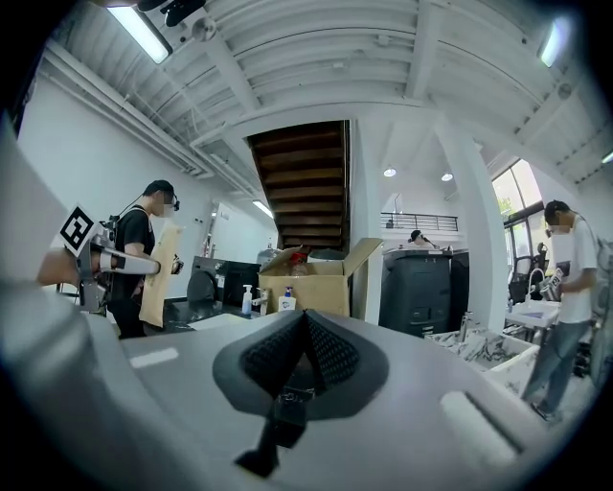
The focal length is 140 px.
0.7 meters — is the spot at pixel (315, 137) closer than that to the camera?
1: No 2: Yes
Answer: 1
How far off is the spot at pixel (428, 170) from the spot at pixel (359, 173)?
1: 5.1 meters 2: 1.4 meters 3: 2.7 meters 4: 9.6 meters
Answer: 1
Tell me how far into the scene the spot at pixel (359, 173) sits, measured from the camera.
1: 1.3 meters 2: 2.0 meters
Answer: 1
From the camera, how far is the spot at pixel (359, 253)?
1: 0.4 meters 2: 0.6 meters 3: 0.9 meters
Answer: 3
